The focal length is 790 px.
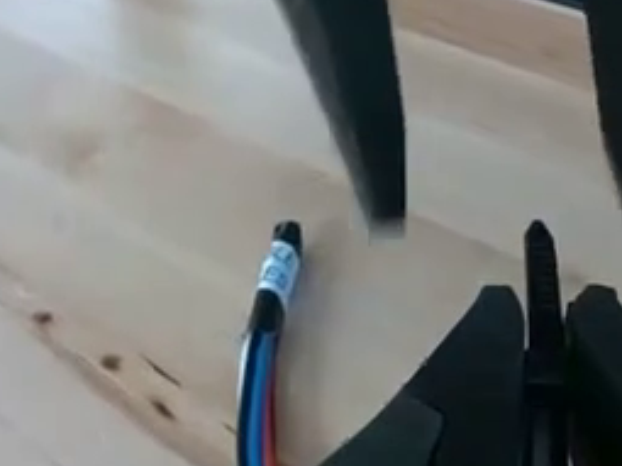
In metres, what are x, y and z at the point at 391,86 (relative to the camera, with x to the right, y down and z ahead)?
(0.011, -0.020, 0.109)

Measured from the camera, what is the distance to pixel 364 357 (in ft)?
0.670

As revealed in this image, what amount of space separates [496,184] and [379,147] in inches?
5.65

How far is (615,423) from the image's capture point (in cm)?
7.0

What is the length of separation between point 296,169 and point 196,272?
0.162 ft

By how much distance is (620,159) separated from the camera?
12.1cm

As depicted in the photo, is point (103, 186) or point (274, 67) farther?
point (274, 67)

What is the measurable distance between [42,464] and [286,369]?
57 millimetres

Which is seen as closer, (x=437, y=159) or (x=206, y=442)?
(x=206, y=442)

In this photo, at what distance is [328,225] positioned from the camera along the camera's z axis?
24.0cm

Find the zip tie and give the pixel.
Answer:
(540, 264)

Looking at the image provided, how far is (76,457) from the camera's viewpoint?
0.645 ft

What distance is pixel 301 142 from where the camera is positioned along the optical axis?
10.64 inches

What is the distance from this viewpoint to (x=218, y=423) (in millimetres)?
197

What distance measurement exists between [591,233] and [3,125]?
0.670ft

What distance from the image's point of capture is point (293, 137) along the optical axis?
27.3 centimetres

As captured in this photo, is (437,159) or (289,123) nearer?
(437,159)

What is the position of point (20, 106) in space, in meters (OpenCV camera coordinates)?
(-0.101, -0.046, 0.304)
